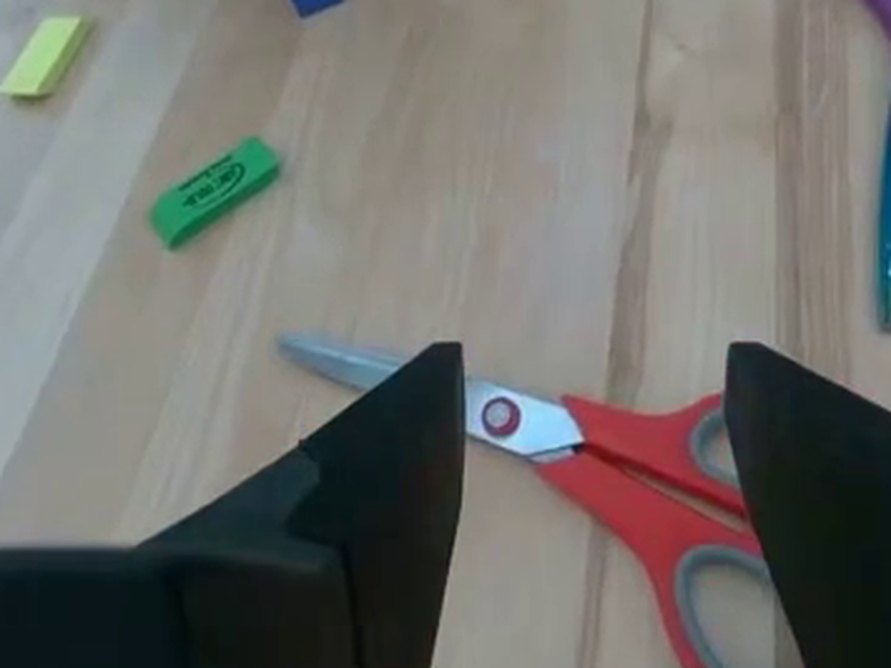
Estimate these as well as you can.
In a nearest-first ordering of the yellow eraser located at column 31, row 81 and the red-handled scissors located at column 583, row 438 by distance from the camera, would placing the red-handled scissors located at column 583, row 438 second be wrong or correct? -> wrong
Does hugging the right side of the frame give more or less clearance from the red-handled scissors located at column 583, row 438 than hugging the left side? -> less
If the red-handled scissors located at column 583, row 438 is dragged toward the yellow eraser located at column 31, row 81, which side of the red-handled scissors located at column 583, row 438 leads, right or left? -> left
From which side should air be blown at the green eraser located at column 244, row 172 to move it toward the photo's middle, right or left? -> left
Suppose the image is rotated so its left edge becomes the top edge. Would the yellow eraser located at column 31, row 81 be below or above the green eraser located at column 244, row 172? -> above
